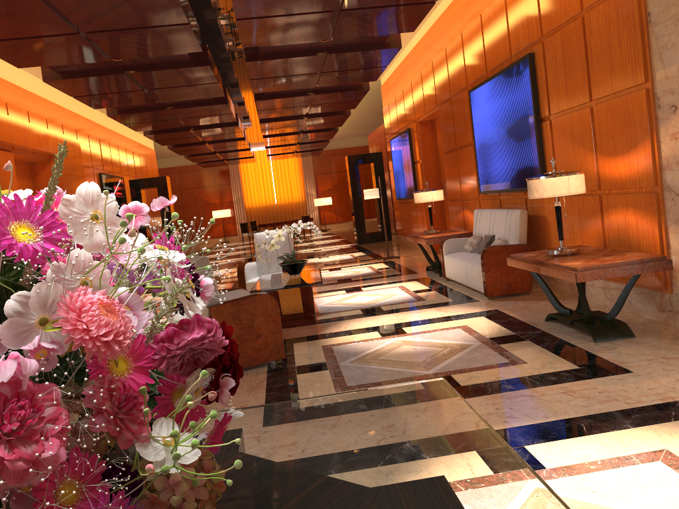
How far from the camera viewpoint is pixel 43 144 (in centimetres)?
1017

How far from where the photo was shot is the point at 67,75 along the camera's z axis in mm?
7715

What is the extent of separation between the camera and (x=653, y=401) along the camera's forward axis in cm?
316

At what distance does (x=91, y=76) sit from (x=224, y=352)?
7.91 m

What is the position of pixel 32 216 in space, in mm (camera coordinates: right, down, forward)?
(-330, -16, 632)

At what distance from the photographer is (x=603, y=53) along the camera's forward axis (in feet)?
16.3

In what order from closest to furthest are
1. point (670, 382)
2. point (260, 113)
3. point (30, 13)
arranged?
point (670, 382)
point (30, 13)
point (260, 113)

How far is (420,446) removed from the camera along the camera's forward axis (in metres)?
1.21

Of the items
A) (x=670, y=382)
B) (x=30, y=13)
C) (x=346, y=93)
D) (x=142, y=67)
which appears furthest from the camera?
(x=346, y=93)

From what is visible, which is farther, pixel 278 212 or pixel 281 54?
pixel 278 212

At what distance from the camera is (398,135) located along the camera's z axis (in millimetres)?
13015

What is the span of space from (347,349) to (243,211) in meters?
22.8

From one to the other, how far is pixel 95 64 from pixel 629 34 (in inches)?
243

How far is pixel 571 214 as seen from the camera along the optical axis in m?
5.83

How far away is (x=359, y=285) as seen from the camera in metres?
8.69

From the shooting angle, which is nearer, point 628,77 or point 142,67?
point 628,77

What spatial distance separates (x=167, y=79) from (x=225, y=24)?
137 centimetres

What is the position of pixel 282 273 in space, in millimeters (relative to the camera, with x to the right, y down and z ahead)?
(-687, 508, 7042)

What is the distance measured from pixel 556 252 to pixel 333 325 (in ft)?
7.81

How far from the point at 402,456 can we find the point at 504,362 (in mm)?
3190

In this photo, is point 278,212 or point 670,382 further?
point 278,212

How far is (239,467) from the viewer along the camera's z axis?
0.59 m

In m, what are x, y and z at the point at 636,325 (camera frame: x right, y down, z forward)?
(2.38, 0.75, 4.71)
